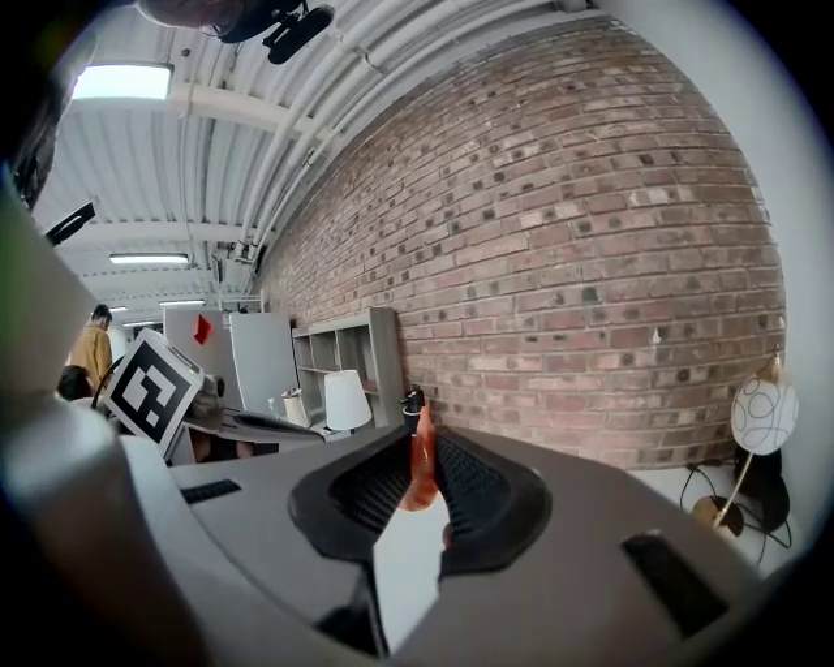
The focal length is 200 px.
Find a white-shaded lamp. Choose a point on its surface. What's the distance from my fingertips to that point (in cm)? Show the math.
Where the fingertips would meet: pixel (408, 423), depth ≈ 10.7 cm
White-shaded lamp: pixel (348, 411), depth ≈ 58.9 cm
Ahead = object depth - fingertip depth = 58.9 - 10.7 = 48.2 cm
Right of the fingertips ≈ -22.7 cm
Down from the fingertips ≈ 20.7 cm
Distance = √(ahead² + right² + down²) = √(48.2² + (-22.7)² + 20.7²) = 57.2 cm
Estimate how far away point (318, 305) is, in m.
1.258
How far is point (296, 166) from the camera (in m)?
1.007
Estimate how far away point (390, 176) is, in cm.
77.0
